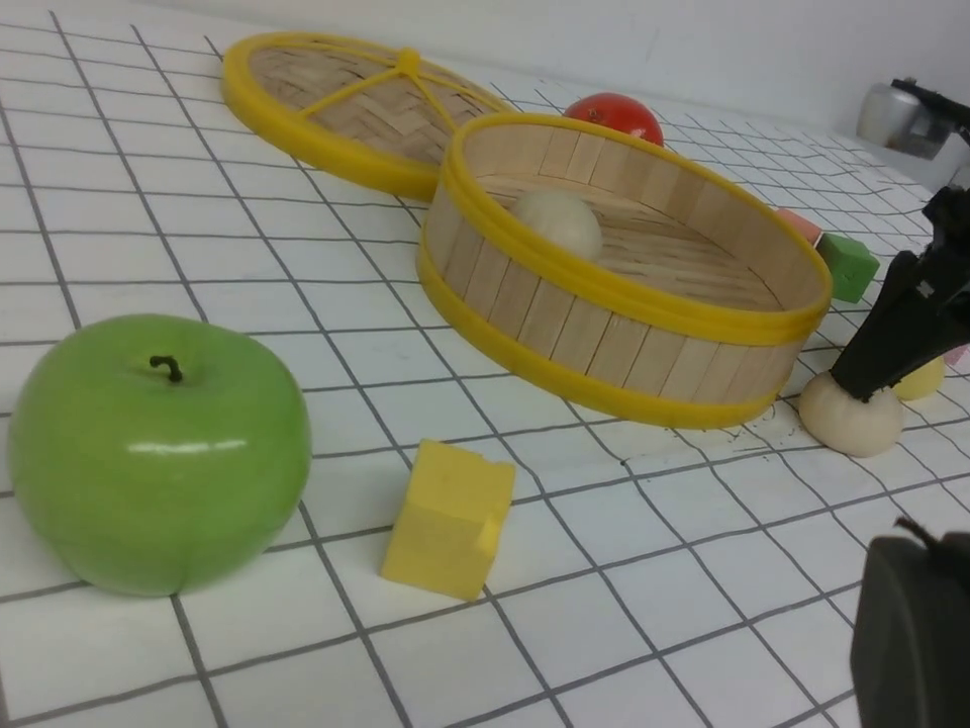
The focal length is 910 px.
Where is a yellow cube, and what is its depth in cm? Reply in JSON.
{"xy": [441, 552], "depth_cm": 29.8}
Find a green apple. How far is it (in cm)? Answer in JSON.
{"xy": [158, 428], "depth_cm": 23.5}
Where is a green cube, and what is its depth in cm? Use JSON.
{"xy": [850, 261], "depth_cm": 63.5}
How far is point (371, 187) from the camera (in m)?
0.529
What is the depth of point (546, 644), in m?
0.306
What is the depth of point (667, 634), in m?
0.329
